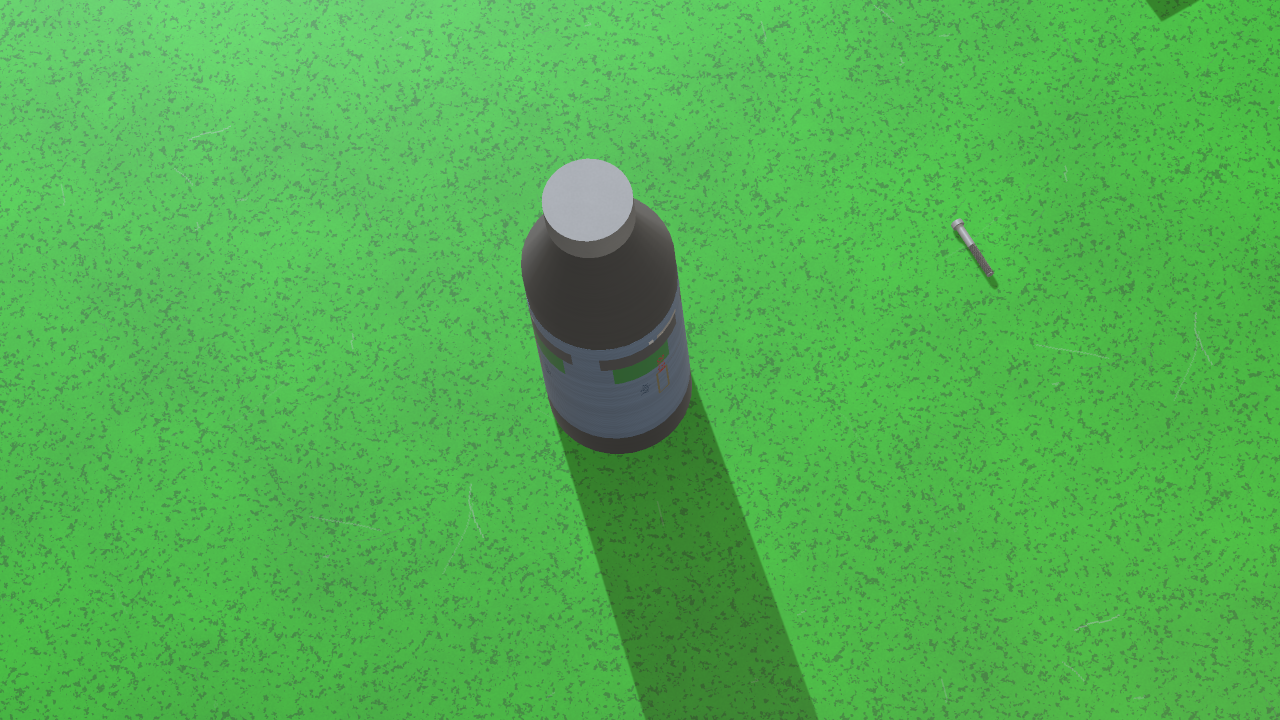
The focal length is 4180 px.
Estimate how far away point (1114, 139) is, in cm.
153.7
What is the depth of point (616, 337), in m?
1.407
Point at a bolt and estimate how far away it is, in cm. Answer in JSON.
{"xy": [972, 246], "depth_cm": 151.9}
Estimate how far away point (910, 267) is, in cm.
152.2
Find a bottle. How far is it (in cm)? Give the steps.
Position in the image: (606, 311)
Opposite edges: (531, 317), (680, 294)
Apparent size = sqrt((680 - 531)^2 + (317 - 294)^2) = 151 px
Actual size: about 5.1 cm
Distance from the camera = focal length * actual size / apparent size = 4180 * 5.1 / 151 = 141.2 cm
